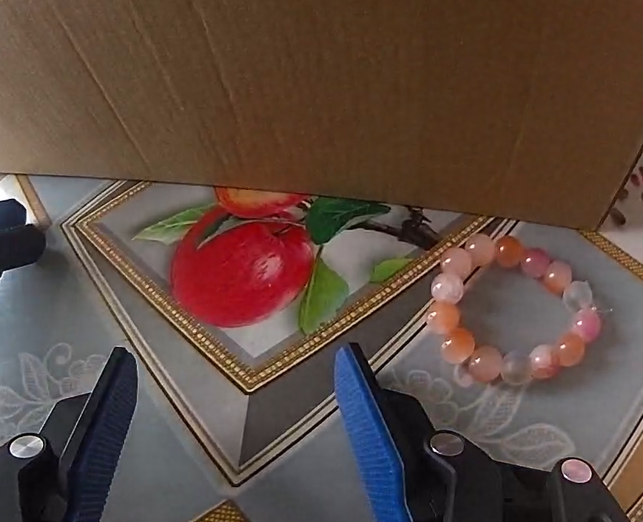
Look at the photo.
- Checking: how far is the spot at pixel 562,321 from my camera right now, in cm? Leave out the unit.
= 12.6
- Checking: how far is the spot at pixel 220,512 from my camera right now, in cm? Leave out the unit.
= 10.6
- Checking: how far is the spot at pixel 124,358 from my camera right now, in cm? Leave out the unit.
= 10.2
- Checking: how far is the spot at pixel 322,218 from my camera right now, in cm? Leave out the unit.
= 15.6
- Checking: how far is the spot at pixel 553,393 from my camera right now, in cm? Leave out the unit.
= 11.5
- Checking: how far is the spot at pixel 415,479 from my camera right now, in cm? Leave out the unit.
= 7.6
